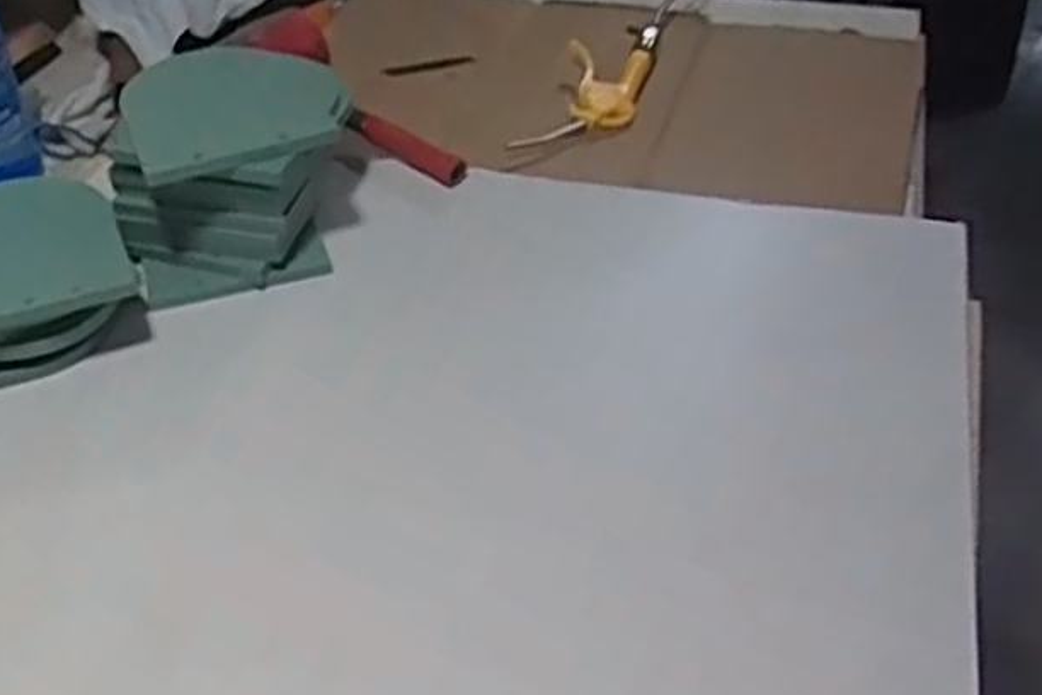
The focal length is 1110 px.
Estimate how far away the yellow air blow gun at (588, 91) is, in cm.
108.3
